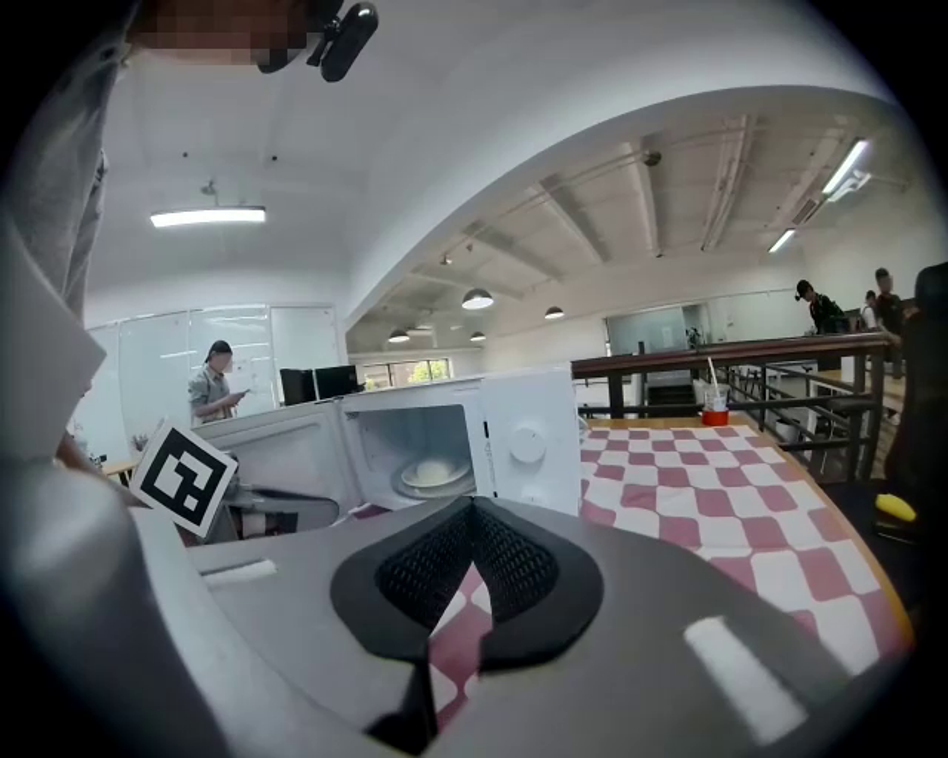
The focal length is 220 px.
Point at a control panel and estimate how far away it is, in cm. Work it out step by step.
Pixel: (526, 437)
Opposite edges: (492, 450), (578, 439)
Span in pixels = √((578 − 492)² + (450 − 439)²) = 87 px
Real span ≈ 9.2 cm
Depth = focal length × real span / span in pixels = 220 × 9.2 / 87 = 23.3 cm
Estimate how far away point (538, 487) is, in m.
0.222
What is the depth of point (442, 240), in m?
1.551
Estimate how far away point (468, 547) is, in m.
0.096
